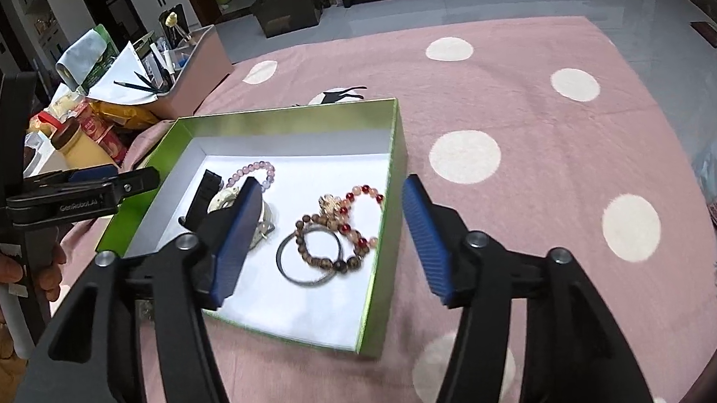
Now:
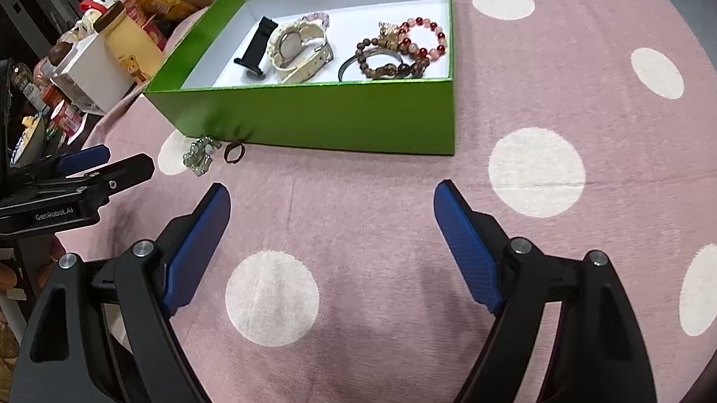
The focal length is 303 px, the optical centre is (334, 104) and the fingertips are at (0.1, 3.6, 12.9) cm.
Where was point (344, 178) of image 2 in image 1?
[279, 364]
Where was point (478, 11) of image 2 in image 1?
[434, 172]
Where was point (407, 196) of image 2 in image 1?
[334, 388]
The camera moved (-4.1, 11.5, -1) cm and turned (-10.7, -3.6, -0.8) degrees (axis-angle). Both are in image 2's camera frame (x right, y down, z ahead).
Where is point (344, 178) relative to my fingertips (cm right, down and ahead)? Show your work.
Match in image 1: (279, 364)
Lens distortion: too large to triangulate
Depth by eye ≈ 21.6 cm
Right of the camera = (x − centre x) × depth / focal length = (344 − 334) × 21.6 / 303 = 0.7 cm
Down from the camera = (y − centre y) × depth / focal length = (178 − 104) × 21.6 / 303 = 5.3 cm
Offset = (right, down, depth) − fingertips = (0.7, 5.3, 21.6) − (0.1, 3.6, 12.9) = (0.6, 1.7, 8.7) cm
Would the fingertips close on that exact spot? no
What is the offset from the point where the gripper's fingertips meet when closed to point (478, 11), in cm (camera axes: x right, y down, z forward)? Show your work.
Match in image 1: (434, 172)
Lens distortion: too large to triangulate
Depth by eye ≈ 28.9 cm
Right of the camera ≈ 15.6 cm
Down from the camera ≈ -10.1 cm
Offset = (right, down, depth) − fingertips = (15.6, -10.1, 28.9) − (0.1, 3.6, 12.9) = (15.5, -13.7, 16.0) cm
Would the fingertips close on that exact spot? no
